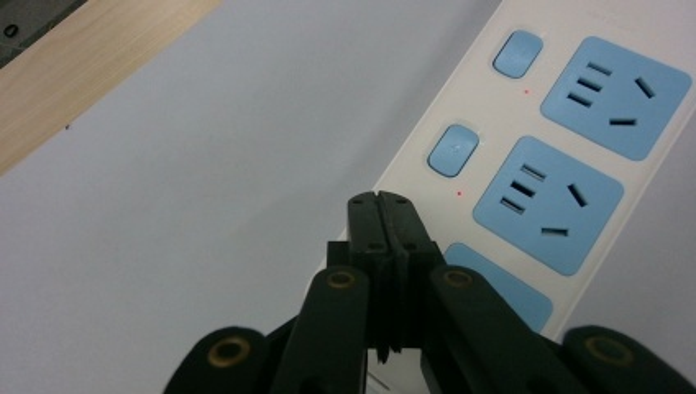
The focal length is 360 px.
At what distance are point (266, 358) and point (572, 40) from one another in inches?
5.41

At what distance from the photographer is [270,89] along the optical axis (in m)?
0.175

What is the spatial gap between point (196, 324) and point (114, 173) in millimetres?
89

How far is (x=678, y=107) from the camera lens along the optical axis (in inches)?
4.37

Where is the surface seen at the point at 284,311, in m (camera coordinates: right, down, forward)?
(-0.026, 0.047, 0.147)

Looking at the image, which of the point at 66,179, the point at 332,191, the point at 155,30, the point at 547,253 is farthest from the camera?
the point at 155,30

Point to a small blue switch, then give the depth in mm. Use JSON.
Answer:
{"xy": [453, 150], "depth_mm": 120}

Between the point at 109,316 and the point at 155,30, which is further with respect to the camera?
the point at 155,30

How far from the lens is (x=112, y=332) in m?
0.157

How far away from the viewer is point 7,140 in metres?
0.224

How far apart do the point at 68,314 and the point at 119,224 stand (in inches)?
1.81

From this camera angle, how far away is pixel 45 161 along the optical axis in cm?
18.7

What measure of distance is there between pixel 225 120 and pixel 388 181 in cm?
9.6

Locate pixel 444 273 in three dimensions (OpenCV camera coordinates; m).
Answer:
(0.020, 0.016, 0.074)

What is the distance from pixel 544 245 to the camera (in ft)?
0.354

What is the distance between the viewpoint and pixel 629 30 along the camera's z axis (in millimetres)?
119

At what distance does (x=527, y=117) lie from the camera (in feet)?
0.388

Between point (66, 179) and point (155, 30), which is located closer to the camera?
point (66, 179)
